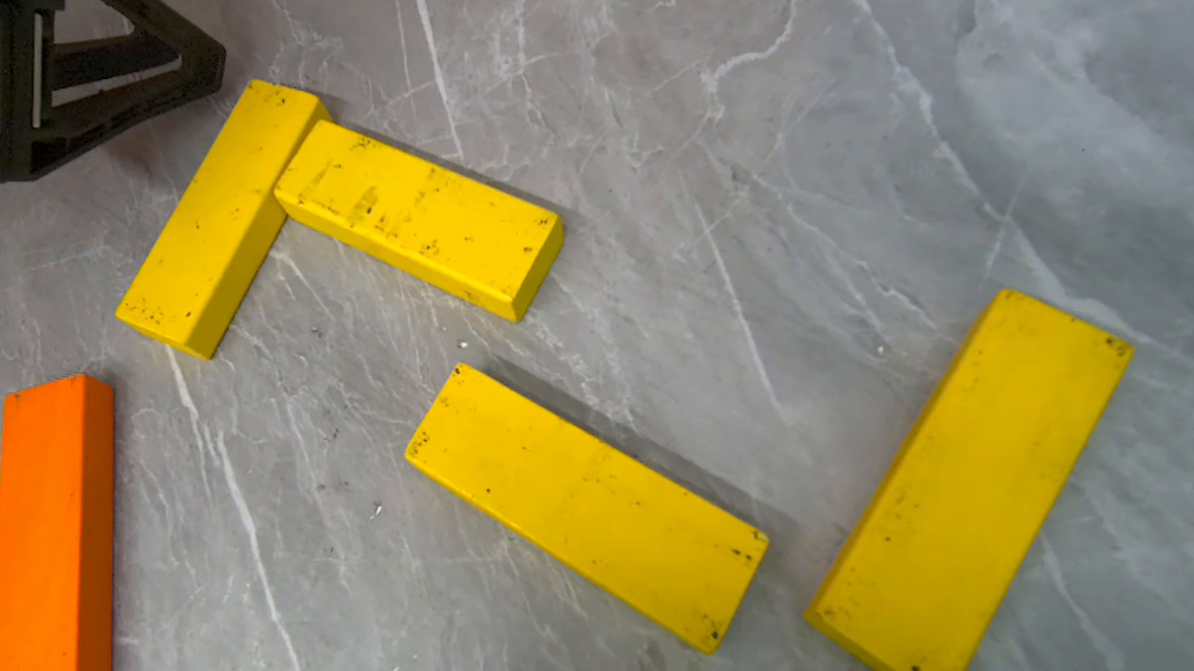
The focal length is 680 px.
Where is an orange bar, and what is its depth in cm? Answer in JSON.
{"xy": [49, 660], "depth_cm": 18.7}
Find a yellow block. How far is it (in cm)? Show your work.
Position in the image: (927, 563)
Opposite edges: (872, 665), (1066, 315)
Size in pixels = √((1066 − 872)² + (665 − 315)²) = 400 px
Real size ≈ 9.2 cm
Depth = focal length × real size ÷ size in pixels = 680 × 9.2 ÷ 400 = 15.6 cm
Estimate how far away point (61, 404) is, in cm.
21.2
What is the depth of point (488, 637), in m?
0.180
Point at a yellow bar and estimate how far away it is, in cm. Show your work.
Position in the image: (428, 220)
Opposite edges: (396, 266), (440, 167)
Size in pixels = √((440 − 396)² + (266 − 167)²) = 108 px
Real size ≈ 3.2 cm
Depth = focal length × real size ÷ size in pixels = 680 × 3.2 ÷ 108 = 20.1 cm
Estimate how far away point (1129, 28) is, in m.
0.197
